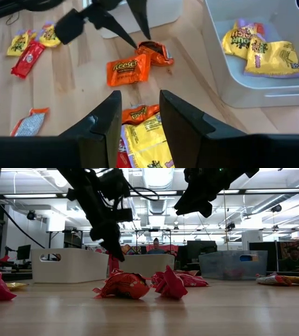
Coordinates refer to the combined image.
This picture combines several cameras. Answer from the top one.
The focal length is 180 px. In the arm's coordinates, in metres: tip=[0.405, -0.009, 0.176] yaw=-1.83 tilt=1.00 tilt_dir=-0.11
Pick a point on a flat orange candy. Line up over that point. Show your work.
Flat orange candy: pixel (128, 72)
Spot straight below the gripper: (164, 153)
Error right in the picture ≈ -0.048 m
Error up in the picture ≈ 0.133 m
Picture right, in the arm's axes = (cos(yaw), sin(yaw)) = (cos(-1.83), sin(-1.83)) = (-0.256, -0.967)
Picture up, in the arm's axes = (-sin(yaw), cos(yaw)) = (0.967, -0.256)
Move = error right × picture right + error up × picture up = -0.048 × (-0.256, -0.967) + 0.133 × (0.967, -0.256) = (0.141, 0.012) m
Goal = tip + move = (0.405, -0.009) + (0.141, 0.012) = (0.546, 0.003) m
Distance to move = √(0.141² + 0.012²) = 0.142 m
Lined up before the move (within 0.02 m)? 0.142 ≥ 0.02, so no
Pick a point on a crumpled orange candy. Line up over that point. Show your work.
Crumpled orange candy: pixel (153, 54)
Spot straight below the gripper: (164, 153)
Error right in the picture ≈ 0.000 m
Error up in the picture ≈ 0.164 m
Picture right, in the arm's axes = (cos(yaw), sin(yaw)) = (cos(-1.83), sin(-1.83)) = (-0.256, -0.967)
Picture up, in the arm's axes = (-sin(yaw), cos(yaw)) = (0.967, -0.256)
Move = error right × picture right + error up × picture up = 0.000 × (-0.256, -0.967) + 0.164 × (0.967, -0.256) = (0.159, -0.042) m
Goal = tip + move = (0.405, -0.009) + (0.159, -0.042) = (0.564, -0.051) m
Distance to move = √(0.159² + (-0.042)²) = 0.164 m
Lined up before the move (within 0.02 m)? 0.164 ≥ 0.02, so no
